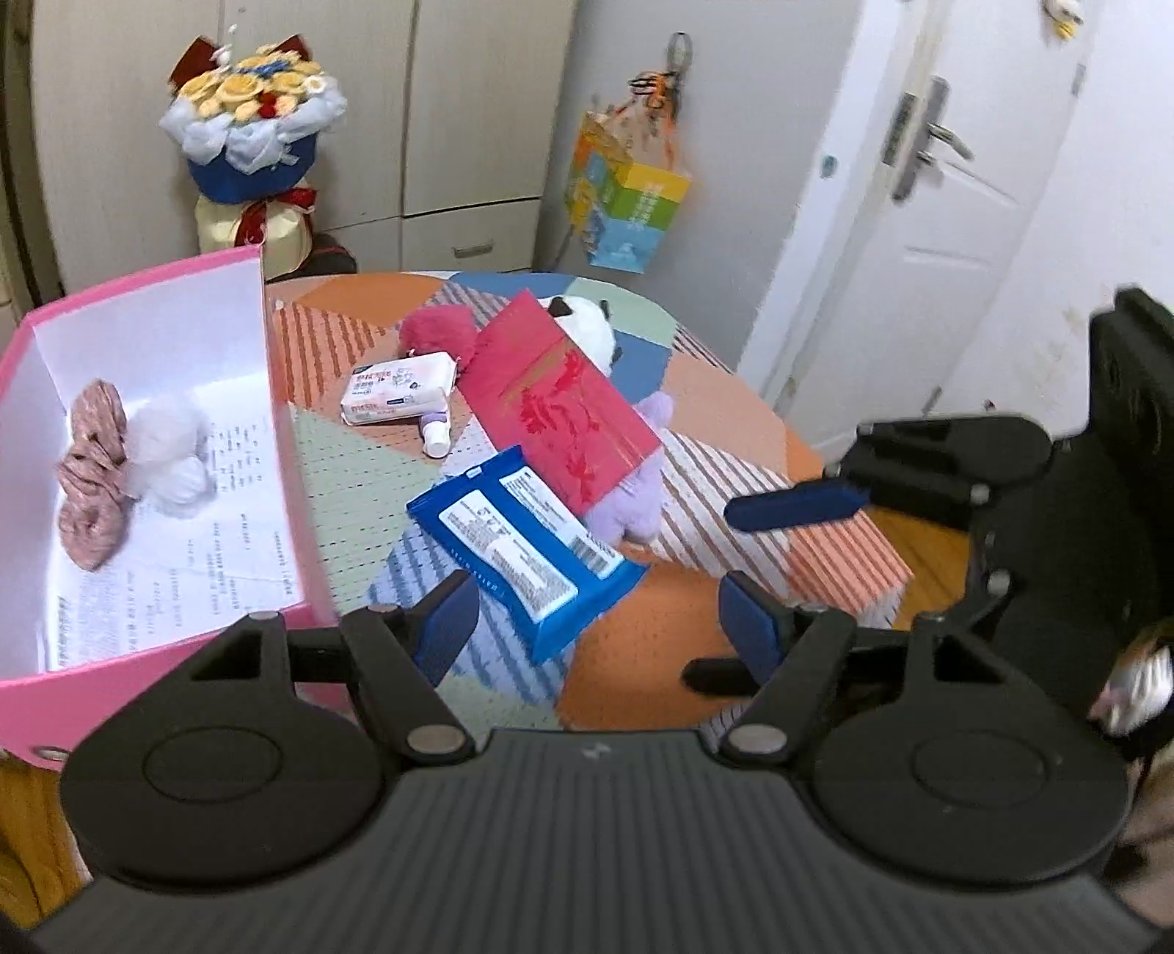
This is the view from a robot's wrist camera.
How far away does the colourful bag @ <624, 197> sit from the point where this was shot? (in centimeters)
The colourful bag @ <624, 197> sits about 79.8 cm away.

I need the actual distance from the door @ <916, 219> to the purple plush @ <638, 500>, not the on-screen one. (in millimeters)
Close to 821 mm.

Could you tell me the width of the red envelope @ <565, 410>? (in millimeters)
Something like 85 mm.

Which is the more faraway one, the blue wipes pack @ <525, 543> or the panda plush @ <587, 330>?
The farther one is the panda plush.

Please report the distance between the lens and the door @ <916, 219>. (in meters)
Maybe 0.776 m.

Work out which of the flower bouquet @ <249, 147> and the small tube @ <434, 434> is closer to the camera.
It's the small tube.

